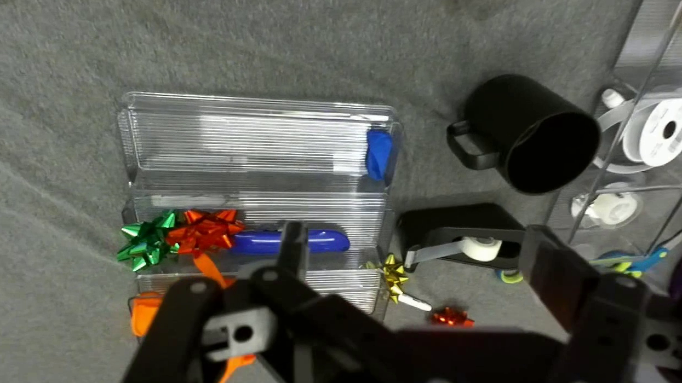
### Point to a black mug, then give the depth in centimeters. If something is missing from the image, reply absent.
(519, 128), 33.1 centimeters

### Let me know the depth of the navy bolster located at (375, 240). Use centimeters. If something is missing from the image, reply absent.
absent

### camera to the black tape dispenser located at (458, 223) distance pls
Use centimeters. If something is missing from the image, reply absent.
45.7

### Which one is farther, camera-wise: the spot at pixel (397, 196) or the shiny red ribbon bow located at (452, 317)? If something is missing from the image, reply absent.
shiny red ribbon bow located at (452, 317)

